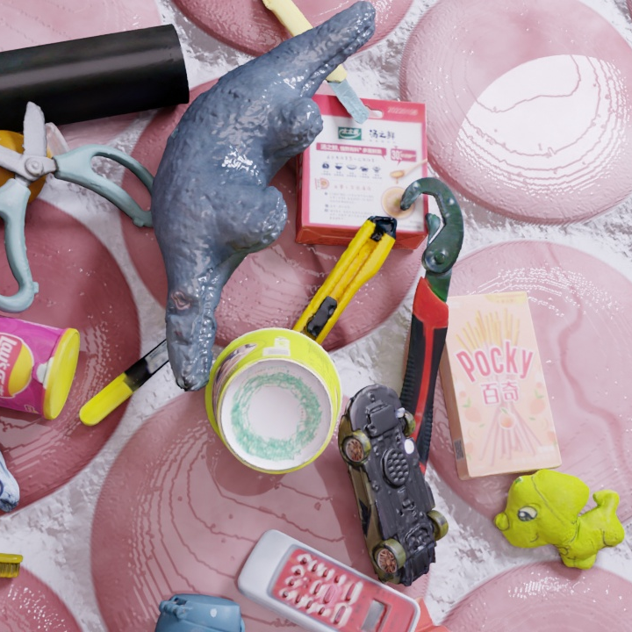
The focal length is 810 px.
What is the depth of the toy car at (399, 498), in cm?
62.9
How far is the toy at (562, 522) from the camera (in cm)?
66.8
